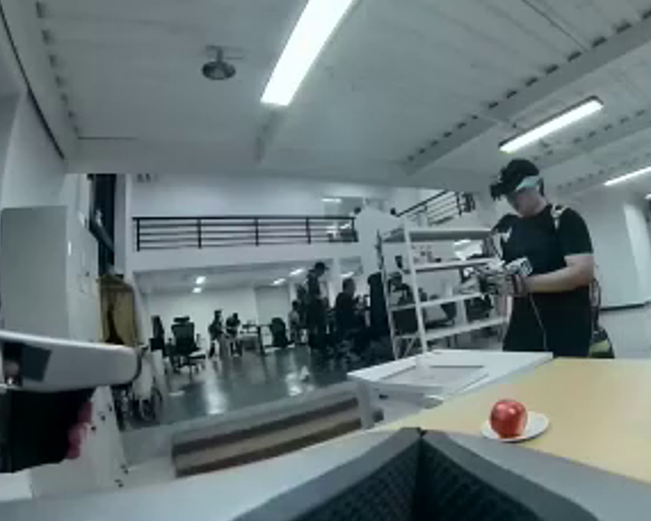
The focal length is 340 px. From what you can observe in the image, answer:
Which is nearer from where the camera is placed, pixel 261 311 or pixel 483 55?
pixel 483 55

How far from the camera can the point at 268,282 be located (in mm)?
5876

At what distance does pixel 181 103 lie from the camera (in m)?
2.830

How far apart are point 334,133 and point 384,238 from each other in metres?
1.349

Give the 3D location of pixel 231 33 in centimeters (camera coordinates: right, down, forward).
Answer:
(-67.7, -145.9, 210.4)

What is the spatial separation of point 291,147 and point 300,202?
1.778m

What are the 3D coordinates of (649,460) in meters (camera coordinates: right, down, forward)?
(0.482, 0.326, 0.339)

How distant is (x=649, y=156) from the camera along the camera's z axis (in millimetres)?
3520

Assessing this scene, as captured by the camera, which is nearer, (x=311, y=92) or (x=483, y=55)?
(x=483, y=55)

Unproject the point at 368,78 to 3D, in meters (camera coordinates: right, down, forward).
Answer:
(0.294, -1.476, 2.640)

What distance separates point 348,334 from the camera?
4.758m

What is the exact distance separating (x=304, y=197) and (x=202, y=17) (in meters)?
3.623

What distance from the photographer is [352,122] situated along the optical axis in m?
3.335

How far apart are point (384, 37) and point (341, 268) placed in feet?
12.150

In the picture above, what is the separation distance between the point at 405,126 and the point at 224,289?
3882 millimetres

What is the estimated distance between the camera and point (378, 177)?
4.249 m

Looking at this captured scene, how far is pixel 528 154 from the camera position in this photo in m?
4.136

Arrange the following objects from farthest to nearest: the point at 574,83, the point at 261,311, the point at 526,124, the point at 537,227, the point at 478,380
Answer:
the point at 261,311
the point at 526,124
the point at 574,83
the point at 537,227
the point at 478,380

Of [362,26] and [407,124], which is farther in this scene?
[407,124]

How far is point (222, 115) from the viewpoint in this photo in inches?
121.15

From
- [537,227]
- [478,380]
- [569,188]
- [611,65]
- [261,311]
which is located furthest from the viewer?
[261,311]

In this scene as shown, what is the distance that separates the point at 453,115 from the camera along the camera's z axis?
3207 millimetres

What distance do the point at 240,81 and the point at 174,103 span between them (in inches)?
25.06
